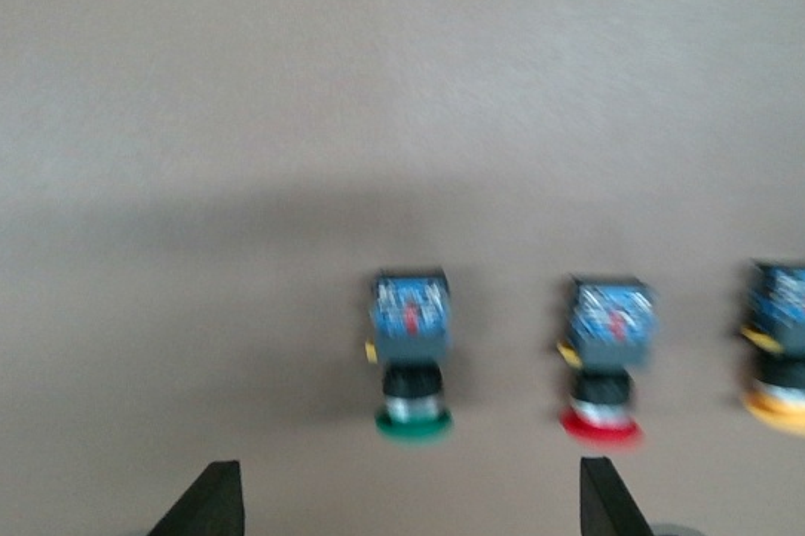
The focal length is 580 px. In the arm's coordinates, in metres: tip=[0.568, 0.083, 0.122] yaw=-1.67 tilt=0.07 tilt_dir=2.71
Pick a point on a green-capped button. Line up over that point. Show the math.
Green-capped button: at (412, 348)
Spot straight below the gripper: (427, 354)
Gap right in the picture ≈ -0.007 m
Gap up in the picture ≈ 0.003 m
Picture right, in the arm's axes = (cos(yaw), sin(yaw)) = (cos(-1.67), sin(-1.67)) = (-0.099, -0.995)
Picture up, in the arm's axes = (-sin(yaw), cos(yaw)) = (0.995, -0.099)
Move = gap right * picture right + gap up * picture up = -0.007 * (-0.099, -0.995) + 0.003 * (0.995, -0.099) = (0.004, 0.007) m
New position = tip + move = (0.568, 0.083) + (0.004, 0.007) = (0.572, 0.090) m
Distance to move = sqrt(0.004^2 + 0.007^2) = 0.008 m
Lined up to begin with (within 0.02 m)? 0.008 < 0.02, so yes
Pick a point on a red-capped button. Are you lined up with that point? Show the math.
Red-capped button: at (605, 348)
Spot straight below the gripper: (427, 354)
Gap right in the picture ≈ 0.079 m
Gap up in the picture ≈ 0.002 m
Picture right, in the arm's axes = (cos(yaw), sin(yaw)) = (cos(-1.67), sin(-1.67)) = (-0.099, -0.995)
Picture up, in the arm's axes = (-sin(yaw), cos(yaw)) = (0.995, -0.099)
Move = gap right * picture right + gap up * picture up = 0.079 * (-0.099, -0.995) + 0.002 * (0.995, -0.099) = (-0.006, -0.079) m
New position = tip + move = (0.568, 0.083) + (-0.006, -0.079) = (0.562, 0.004) m
Distance to move = sqrt((-0.006)^2 + (-0.079)^2) = 0.079 m
Lined up (within 0.02 m)? 0.079 >= 0.02, so no
